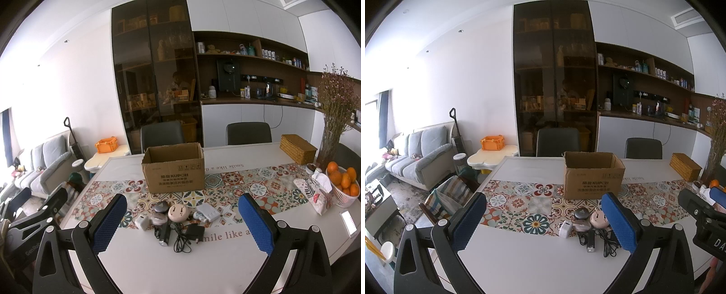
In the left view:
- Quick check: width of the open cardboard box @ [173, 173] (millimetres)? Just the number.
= 228
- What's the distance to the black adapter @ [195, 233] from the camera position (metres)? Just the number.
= 0.357
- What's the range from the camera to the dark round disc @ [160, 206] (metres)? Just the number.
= 0.460
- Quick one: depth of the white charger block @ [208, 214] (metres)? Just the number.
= 0.417
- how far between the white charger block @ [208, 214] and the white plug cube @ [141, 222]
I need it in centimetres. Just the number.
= 21.3
